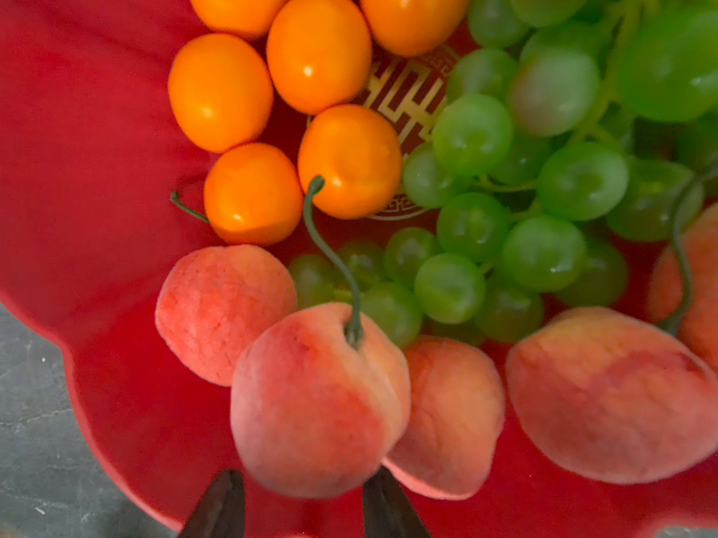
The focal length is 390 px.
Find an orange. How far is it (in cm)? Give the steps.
Position in the image: (317, 49)
Opposite edges: (268, 68), (369, 31)
Size in the image = sqrt((369 - 268)**2 + (68 - 31)**2) = 108 px
True size ~ 3.1 cm
Depth = focal length * true size / size in the image = 390 * 3.1 / 108 = 11.2 cm
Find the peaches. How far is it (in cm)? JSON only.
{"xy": [615, 395], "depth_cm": 8.1}
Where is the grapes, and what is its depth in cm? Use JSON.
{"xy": [538, 174], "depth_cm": 10.0}
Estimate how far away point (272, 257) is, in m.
0.114
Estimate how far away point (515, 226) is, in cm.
10.1
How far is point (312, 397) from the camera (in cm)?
7.6
